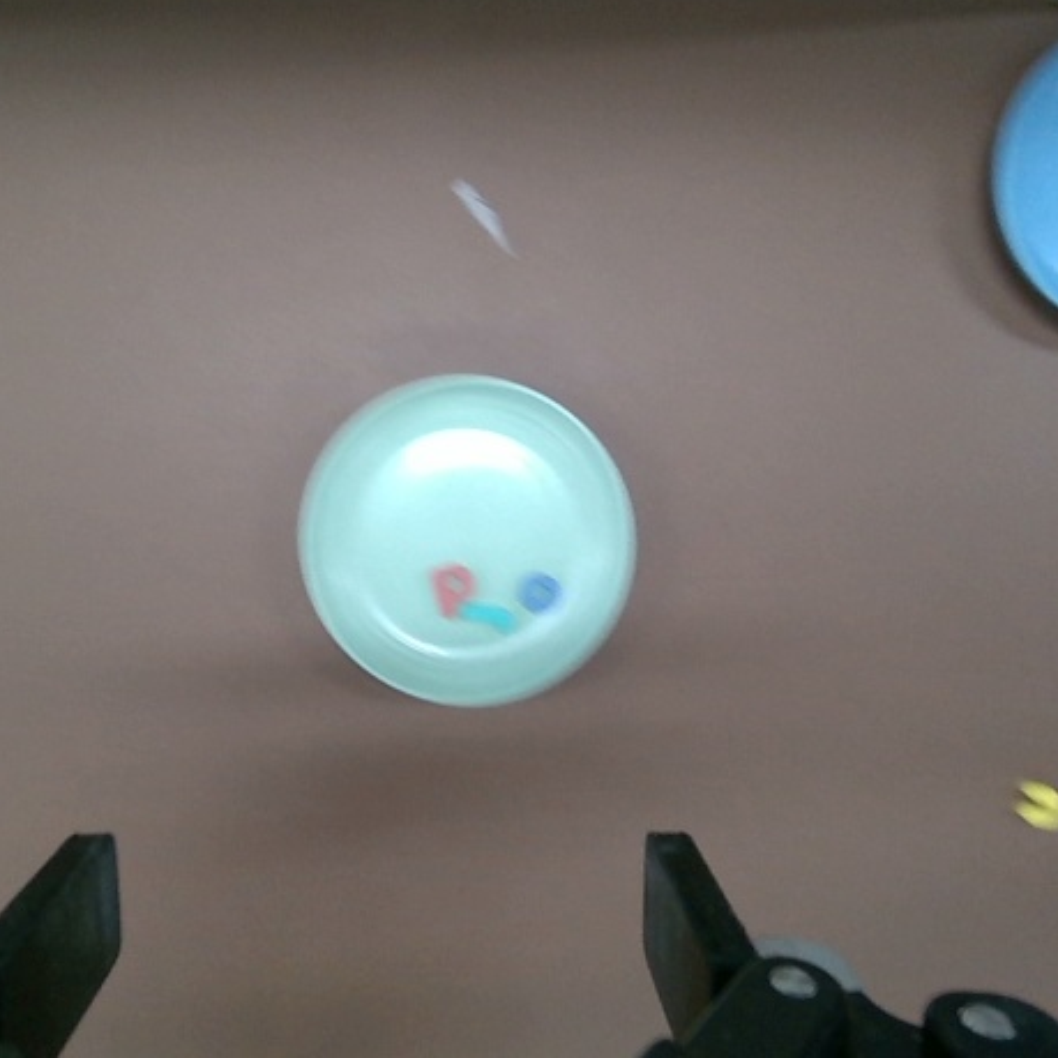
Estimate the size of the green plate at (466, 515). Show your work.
Actual span ~ 20.1 cm
Edge pixels: (300, 540), (635, 540)
Span in pixels = 635 - 300 = 335 px
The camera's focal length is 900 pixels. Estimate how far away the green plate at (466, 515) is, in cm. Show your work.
Depth = focal length * actual span / span in pixels = 900 * 20.1 / 335 = 54.0 cm
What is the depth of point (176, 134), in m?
0.55
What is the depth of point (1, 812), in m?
0.56
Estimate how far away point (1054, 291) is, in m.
0.54
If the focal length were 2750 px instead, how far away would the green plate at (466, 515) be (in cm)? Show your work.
Depth = focal length * actual span / span in pixels = 2750 * 20.1 / 335 = 165.0 cm
